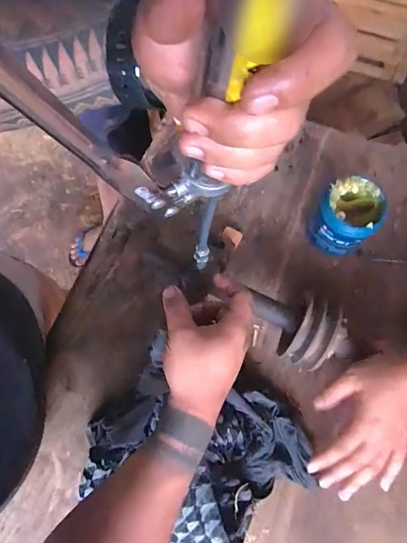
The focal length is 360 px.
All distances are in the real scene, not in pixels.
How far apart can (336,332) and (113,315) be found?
0.31 meters

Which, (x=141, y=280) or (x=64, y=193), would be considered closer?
(x=141, y=280)

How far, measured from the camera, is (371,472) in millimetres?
424

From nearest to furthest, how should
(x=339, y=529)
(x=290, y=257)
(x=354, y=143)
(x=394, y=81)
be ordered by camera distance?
(x=339, y=529)
(x=290, y=257)
(x=354, y=143)
(x=394, y=81)

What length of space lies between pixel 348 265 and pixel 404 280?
0.293 ft

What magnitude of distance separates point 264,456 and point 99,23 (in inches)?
18.72

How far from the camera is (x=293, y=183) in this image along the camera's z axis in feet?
1.96

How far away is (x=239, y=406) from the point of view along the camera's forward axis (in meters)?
0.47

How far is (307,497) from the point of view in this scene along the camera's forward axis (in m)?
0.47

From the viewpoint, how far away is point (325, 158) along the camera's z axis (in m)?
0.62

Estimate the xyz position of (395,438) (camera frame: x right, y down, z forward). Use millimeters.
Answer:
(222, 193, 415)

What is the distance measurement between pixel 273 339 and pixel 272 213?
0.675 ft

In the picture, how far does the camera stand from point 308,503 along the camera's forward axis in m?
0.47

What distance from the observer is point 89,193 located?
57.24 inches

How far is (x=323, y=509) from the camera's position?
464 millimetres

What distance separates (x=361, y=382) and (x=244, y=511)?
205mm

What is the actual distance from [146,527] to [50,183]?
1.41 m

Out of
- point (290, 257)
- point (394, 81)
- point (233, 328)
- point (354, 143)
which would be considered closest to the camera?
point (233, 328)

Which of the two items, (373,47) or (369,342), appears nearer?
(369,342)

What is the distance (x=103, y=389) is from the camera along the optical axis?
1.625 feet

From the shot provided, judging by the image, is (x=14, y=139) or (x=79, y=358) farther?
(x=14, y=139)

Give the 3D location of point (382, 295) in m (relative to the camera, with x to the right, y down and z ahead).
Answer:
(0.272, 0.036, 0.540)

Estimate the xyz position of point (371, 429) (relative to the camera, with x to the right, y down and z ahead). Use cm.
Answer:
(19.4, 18.2, 41.3)
